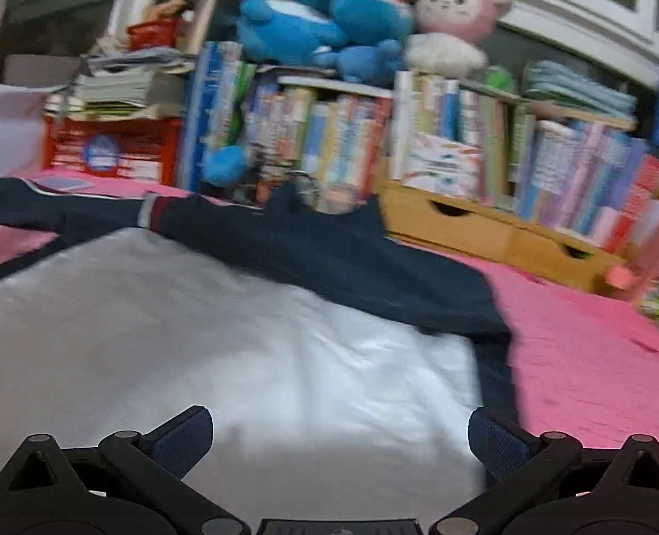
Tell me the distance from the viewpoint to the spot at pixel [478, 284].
43.0 cm.
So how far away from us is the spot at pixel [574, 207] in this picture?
61.1 cm.
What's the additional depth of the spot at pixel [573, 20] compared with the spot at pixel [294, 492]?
44.8 cm.
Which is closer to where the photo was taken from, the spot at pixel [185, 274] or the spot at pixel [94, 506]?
The spot at pixel [94, 506].
